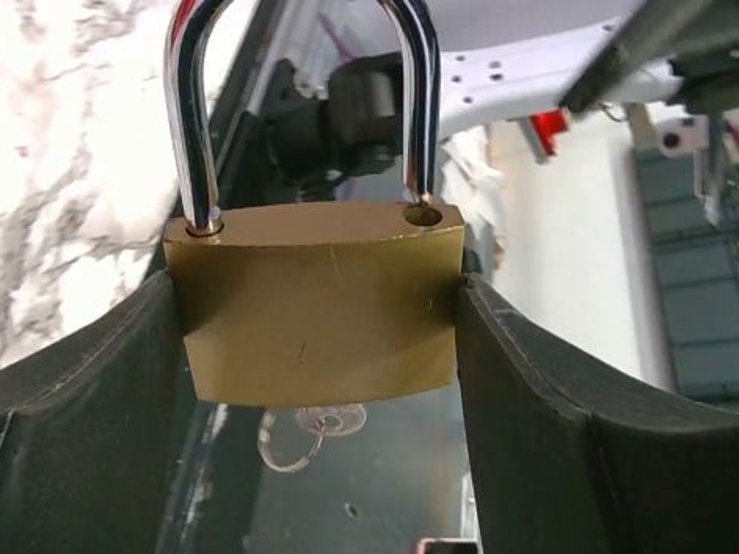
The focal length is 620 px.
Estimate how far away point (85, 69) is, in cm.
40.4
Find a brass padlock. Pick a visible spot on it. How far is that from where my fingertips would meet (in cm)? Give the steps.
Where the fingertips would meet: pixel (323, 286), depth: about 14.9 cm
Brass padlock: pixel (316, 303), depth: about 13.8 cm
Ahead = object depth - fingertip depth = 13.8 - 14.9 = -1.1 cm
Right of the fingertips: about -0.1 cm
Down from the fingertips: about 0.3 cm
Straight-line distance = sqrt(ahead^2 + right^2 + down^2) = sqrt((-1.1)^2 + (-0.1)^2 + 0.3^2) = 1.1 cm
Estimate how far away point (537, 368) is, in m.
0.088
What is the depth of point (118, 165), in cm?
41.2
